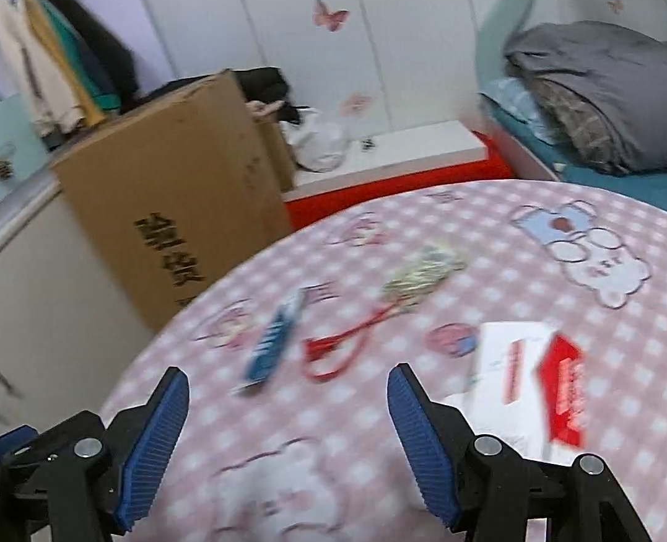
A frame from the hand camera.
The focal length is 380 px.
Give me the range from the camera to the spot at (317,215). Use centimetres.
122.2cm
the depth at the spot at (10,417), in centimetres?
52.0cm
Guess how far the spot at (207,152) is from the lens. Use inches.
28.2in
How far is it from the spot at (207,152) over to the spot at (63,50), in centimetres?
62.6cm
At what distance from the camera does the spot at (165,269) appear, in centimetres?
90.7cm
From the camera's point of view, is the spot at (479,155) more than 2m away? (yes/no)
no
